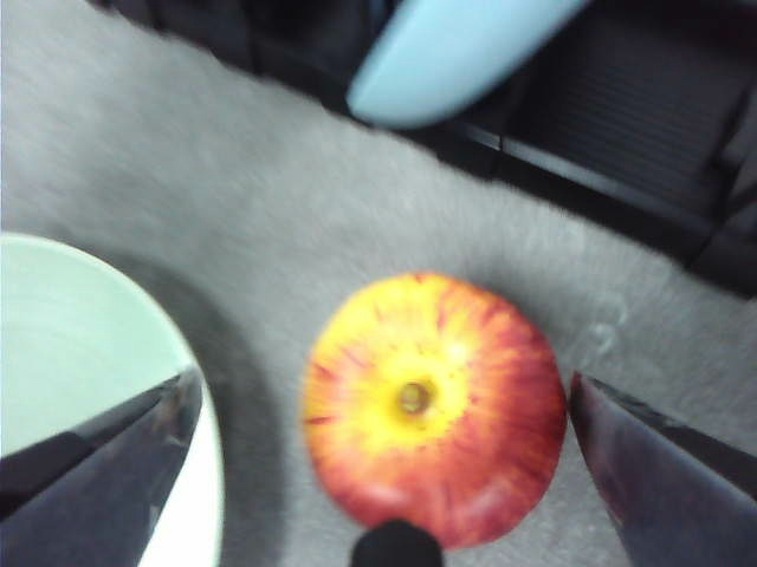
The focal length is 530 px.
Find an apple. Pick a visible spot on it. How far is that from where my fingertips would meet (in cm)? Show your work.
Where the fingertips would meet: pixel (387, 384), depth ≈ 13.4 cm
Apple: pixel (438, 403), depth ≈ 12.3 cm
Forward = object depth - fingertip depth = 12.3 - 13.4 = -1.1 cm
Right of the fingertips ≈ 1.2 cm
Down from the fingertips ≈ 0.2 cm
Total distance = √(forward² + right² + down²) = √((-1.1)² + 1.2² + 0.2²) = 1.6 cm
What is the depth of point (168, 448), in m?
0.113
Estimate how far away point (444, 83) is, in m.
0.125
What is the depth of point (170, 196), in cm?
22.4
